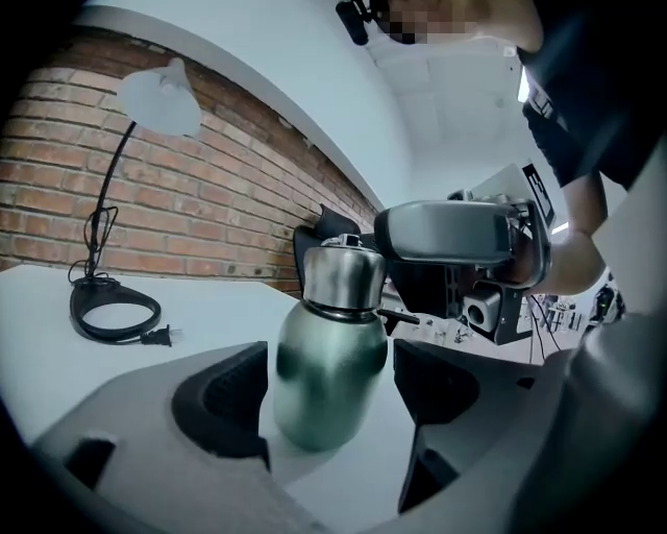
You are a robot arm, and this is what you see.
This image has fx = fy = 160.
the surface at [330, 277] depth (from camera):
0.082m
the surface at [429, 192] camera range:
2.041m
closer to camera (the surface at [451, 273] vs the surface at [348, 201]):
the surface at [451, 273]
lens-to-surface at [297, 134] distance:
0.603m
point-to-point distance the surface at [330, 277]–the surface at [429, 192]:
2.677m
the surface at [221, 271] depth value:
0.470m
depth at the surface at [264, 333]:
0.246m
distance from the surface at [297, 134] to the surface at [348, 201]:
0.556m
